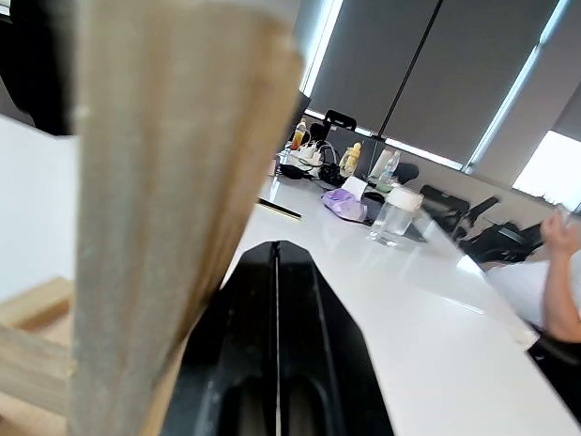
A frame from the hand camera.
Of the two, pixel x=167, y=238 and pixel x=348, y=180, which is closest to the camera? Going with pixel x=167, y=238.
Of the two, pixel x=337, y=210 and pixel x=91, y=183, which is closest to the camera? Going with pixel x=91, y=183.
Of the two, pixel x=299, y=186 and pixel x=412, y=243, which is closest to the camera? Going with pixel x=412, y=243.
